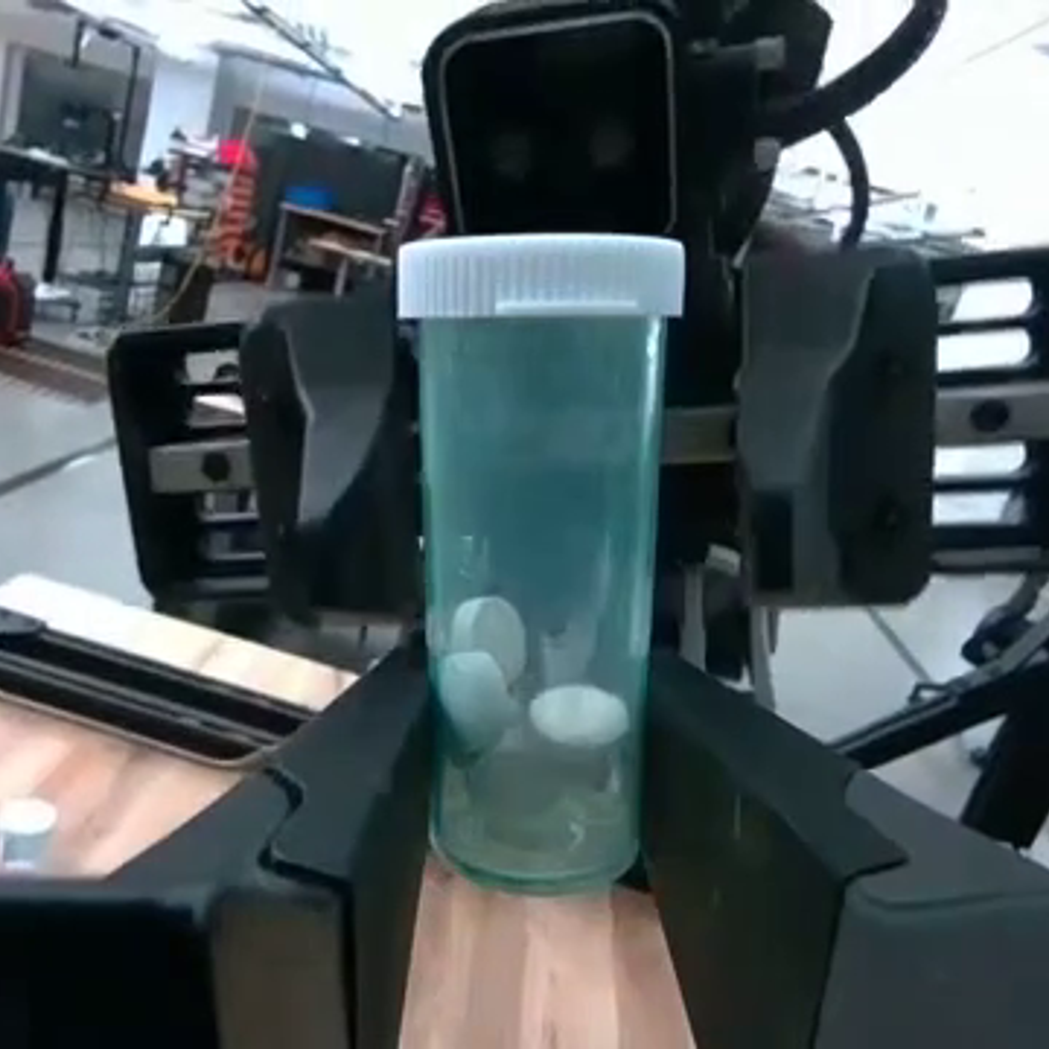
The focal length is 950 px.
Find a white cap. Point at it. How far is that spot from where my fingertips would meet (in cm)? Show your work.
Where the fingertips would meet: pixel (542, 697), depth ≈ 11.0 cm
White cap: pixel (543, 275), depth ≈ 8.4 cm
Forward = object depth − fingertip depth = 8.4 − 11.0 = -2.6 cm
Right of the fingertips ≈ -0.2 cm
Down from the fingertips ≈ -4.2 cm
Distance = √(forward² + right² + down²) = √((-2.6)² + (-0.2)² + (-4.2)²) = 4.9 cm
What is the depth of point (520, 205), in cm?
19.1
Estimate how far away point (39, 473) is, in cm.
355.7
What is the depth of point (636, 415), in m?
0.090
